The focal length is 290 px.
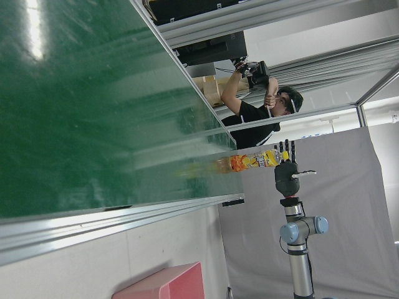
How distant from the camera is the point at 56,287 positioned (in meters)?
0.42

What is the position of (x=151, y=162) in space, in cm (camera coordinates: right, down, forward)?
(-5.3, 1.4, 31.6)

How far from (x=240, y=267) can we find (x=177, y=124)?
148.9cm

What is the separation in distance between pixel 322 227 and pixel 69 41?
1.28 meters

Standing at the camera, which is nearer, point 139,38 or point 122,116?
point 122,116

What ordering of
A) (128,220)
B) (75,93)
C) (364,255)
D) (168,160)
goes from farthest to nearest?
(364,255)
(168,160)
(128,220)
(75,93)

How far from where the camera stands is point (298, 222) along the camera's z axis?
1.25m

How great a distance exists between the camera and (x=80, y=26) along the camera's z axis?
0.707ft

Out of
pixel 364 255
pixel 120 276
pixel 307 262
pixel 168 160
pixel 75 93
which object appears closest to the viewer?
pixel 75 93

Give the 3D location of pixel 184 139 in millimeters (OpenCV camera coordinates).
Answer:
(-27, -17, 480)

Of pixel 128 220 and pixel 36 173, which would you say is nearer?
pixel 36 173

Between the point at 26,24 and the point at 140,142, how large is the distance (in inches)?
5.85

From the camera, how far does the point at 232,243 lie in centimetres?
173.9

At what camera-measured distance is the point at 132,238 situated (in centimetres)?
67.7

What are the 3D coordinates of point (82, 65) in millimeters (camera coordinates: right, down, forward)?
(-85, -61, 208)

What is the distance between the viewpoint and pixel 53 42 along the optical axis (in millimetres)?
182

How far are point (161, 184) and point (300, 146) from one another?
1525 millimetres

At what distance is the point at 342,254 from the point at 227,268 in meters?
0.65

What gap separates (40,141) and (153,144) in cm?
17.3

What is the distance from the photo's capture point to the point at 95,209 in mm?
199

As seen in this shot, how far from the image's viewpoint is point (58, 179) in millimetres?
167

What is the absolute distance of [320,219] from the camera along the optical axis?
125.1 centimetres

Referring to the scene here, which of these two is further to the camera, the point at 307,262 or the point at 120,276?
the point at 307,262
